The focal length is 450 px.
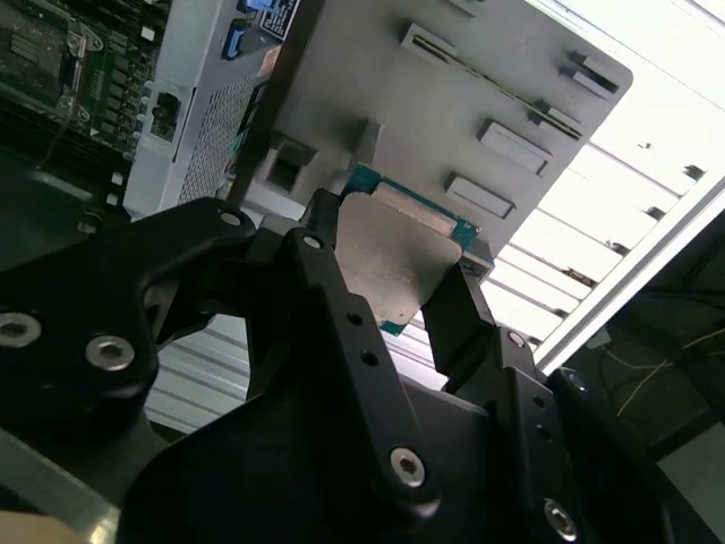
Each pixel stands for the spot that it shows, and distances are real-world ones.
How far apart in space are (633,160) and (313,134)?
0.253 meters

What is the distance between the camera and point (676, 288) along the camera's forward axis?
125.8 cm

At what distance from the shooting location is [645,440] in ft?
5.517

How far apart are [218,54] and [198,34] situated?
0.060 feet

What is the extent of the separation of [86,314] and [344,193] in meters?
0.085

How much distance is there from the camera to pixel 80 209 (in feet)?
1.190

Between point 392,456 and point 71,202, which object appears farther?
point 71,202

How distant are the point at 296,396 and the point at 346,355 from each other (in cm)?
1.1

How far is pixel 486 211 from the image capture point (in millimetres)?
360

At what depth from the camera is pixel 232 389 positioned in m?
0.517

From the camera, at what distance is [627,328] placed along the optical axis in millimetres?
1386

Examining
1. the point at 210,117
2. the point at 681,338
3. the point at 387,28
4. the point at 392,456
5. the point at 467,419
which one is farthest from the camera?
the point at 681,338

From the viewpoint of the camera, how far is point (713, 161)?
1.135 ft

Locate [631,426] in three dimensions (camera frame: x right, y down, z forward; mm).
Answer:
(1001, 580, 1640)

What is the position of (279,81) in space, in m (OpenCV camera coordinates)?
(-0.059, -0.136, 0.322)

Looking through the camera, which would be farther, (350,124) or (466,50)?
(350,124)

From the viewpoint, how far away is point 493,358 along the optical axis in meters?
0.110

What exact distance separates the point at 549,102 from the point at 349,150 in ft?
0.500

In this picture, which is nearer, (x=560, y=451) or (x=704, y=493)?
(x=560, y=451)

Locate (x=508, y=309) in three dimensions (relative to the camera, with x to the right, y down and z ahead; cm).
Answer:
(14.2, 3.9, 43.1)

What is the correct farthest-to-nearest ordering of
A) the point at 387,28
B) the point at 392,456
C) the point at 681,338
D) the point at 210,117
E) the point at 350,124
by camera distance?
the point at 681,338, the point at 350,124, the point at 387,28, the point at 210,117, the point at 392,456

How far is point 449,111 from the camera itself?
0.334m

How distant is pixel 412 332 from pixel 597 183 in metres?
0.213
